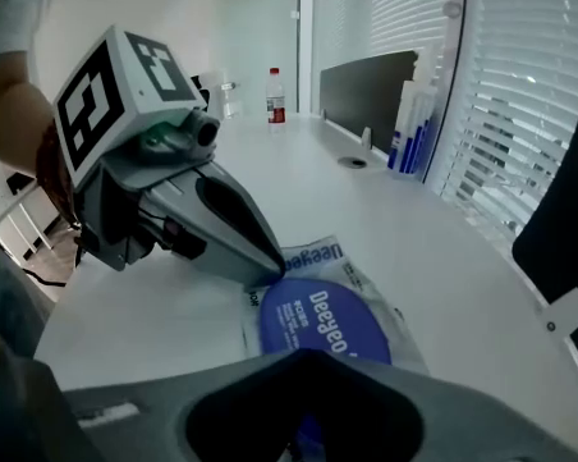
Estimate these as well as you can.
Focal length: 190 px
How far into the scene is the small bottle at [278, 97], counting from the camera?

61.9cm.

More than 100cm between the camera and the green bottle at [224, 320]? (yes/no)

Green bottle not found.

I need to know which of the surface at [198, 151] and the surface at [472, 207] is farther from the camera.

The surface at [472, 207].

